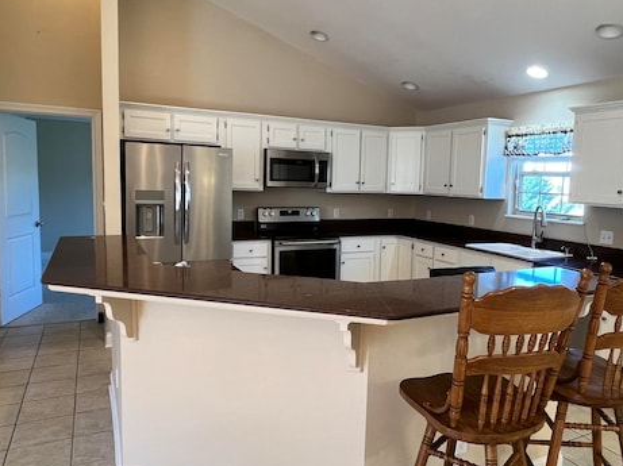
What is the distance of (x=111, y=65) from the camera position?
3.91 metres

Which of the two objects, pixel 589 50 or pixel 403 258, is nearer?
pixel 589 50

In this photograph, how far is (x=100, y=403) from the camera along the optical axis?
10.5ft

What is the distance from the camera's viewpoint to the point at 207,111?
15.4ft

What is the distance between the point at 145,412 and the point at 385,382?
1.08 m

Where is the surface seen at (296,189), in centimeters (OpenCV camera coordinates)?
(-16, -51, 552)

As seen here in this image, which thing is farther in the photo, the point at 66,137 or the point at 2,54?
the point at 66,137

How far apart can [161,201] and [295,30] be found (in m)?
2.25

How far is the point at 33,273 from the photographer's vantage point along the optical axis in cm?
534

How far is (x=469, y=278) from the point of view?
4.26 ft

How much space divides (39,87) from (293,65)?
8.25ft

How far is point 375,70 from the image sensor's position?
516cm

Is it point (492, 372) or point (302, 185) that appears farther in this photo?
point (302, 185)

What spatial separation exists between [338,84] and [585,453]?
4.42 meters

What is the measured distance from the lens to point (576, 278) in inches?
87.4

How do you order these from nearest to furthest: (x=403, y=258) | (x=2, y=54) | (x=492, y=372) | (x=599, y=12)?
(x=492, y=372) → (x=599, y=12) → (x=2, y=54) → (x=403, y=258)

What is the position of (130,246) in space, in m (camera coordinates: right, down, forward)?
(-0.99, 0.07, 2.69)

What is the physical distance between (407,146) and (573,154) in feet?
6.96

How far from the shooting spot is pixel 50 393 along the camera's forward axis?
334cm

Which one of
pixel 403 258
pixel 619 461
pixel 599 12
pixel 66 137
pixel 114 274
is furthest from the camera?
pixel 66 137

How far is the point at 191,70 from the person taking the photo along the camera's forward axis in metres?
4.97

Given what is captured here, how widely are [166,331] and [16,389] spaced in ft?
6.71

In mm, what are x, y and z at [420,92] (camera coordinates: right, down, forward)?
(1268, -1623, 5339)
